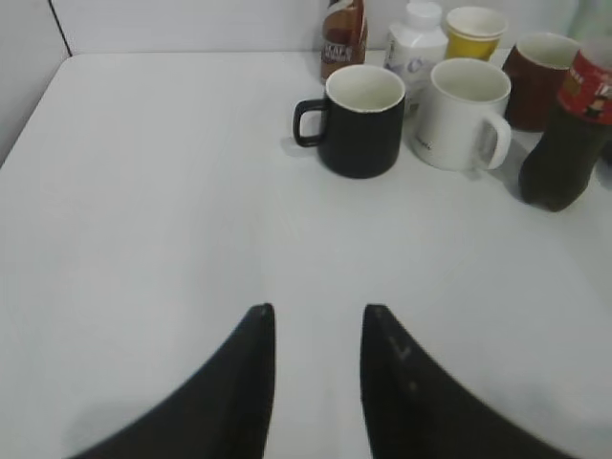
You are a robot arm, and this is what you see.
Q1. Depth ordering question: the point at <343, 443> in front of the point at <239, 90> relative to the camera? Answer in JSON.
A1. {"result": true}

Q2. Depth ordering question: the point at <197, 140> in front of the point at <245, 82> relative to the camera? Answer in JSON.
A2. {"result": true}

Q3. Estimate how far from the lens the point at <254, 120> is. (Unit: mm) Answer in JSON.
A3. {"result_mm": 566}

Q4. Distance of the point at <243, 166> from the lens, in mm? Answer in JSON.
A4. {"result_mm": 505}

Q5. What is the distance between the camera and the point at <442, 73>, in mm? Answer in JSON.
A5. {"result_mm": 498}

